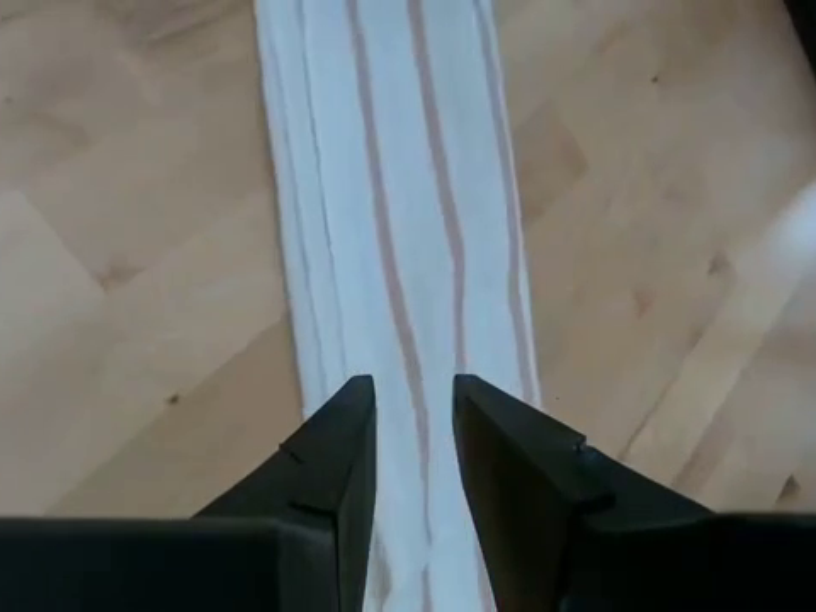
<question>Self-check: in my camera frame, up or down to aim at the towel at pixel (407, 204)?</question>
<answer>Should be up.</answer>
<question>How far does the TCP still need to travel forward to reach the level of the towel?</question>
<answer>163 mm in the pointing direction.</answer>
